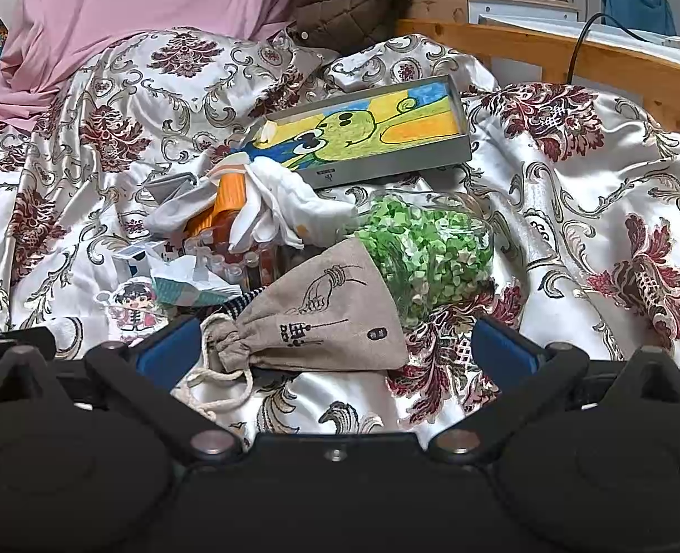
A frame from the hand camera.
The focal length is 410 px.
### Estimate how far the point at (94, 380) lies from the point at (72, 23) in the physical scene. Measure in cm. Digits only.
156

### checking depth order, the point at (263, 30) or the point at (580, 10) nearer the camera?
point at (580, 10)

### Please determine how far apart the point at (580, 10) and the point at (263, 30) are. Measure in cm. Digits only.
107

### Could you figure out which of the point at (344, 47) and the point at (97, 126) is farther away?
point at (344, 47)

